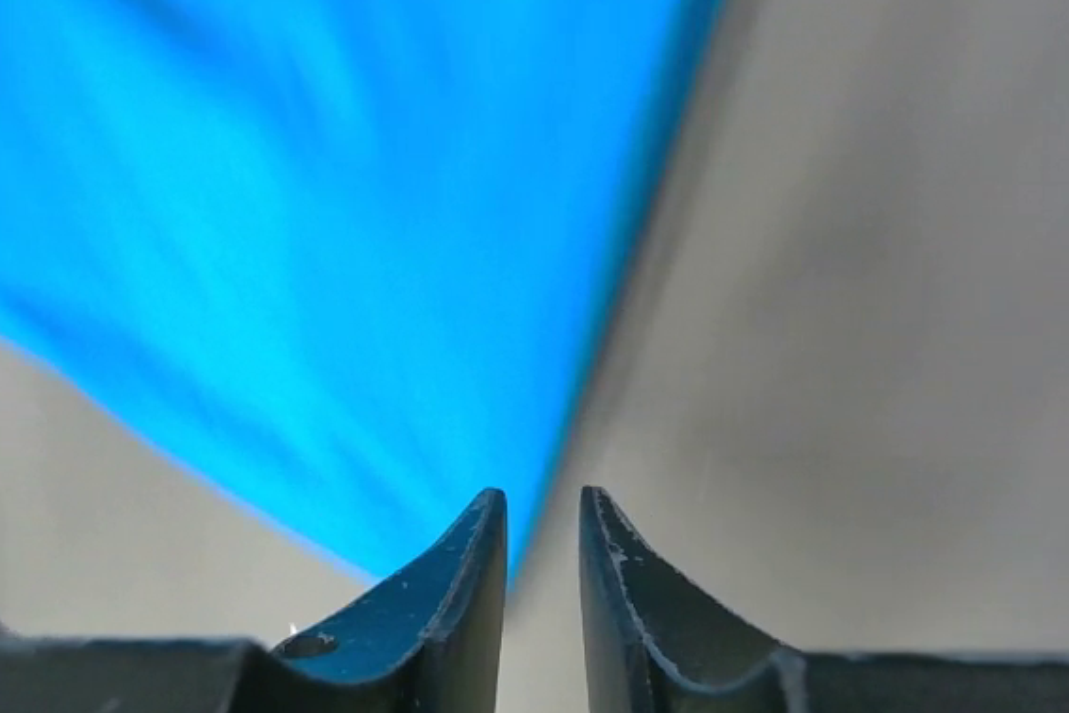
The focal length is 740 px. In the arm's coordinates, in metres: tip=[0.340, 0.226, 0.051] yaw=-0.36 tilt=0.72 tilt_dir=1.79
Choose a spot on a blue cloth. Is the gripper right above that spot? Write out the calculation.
Blue cloth: at (306, 198)
Going straight down, the gripper lands at: (605, 449)
Offset right in the image ~ -0.075 m
Offset up in the image ~ 0.057 m
Image right, in the arm's axes = (cos(yaw), sin(yaw)) = (cos(-0.36), sin(-0.36)) = (0.936, -0.352)
Image up, in the arm's axes = (-sin(yaw), cos(yaw)) = (0.352, 0.936)
Move = offset right * image right + offset up * image up = -0.075 * (0.936, -0.352) + 0.057 * (0.352, 0.936) = (-0.050, 0.080) m
Goal = tip + move = (0.340, 0.226) + (-0.050, 0.080) = (0.290, 0.306) m
Length of the move = sqrt((-0.050)**2 + 0.080**2) = 0.094 m
Lined up (within 0.02 m)? 0.094 >= 0.02, so no
